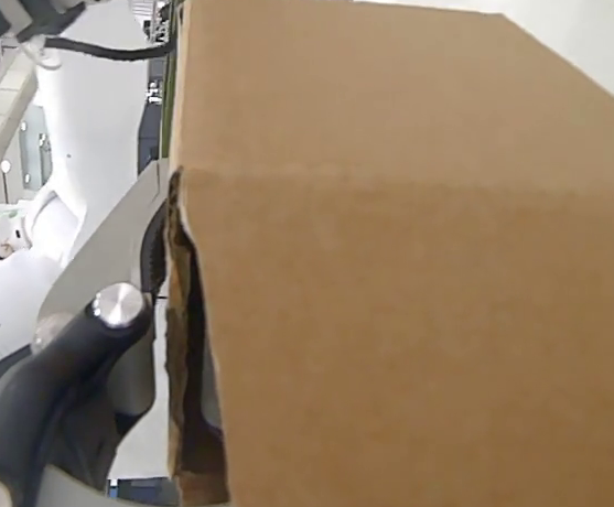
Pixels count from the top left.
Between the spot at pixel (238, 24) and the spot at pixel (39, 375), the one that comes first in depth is the spot at pixel (39, 375).
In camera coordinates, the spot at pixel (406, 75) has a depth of 9.1 centimetres.
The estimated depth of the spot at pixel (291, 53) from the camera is 9.2 centimetres.
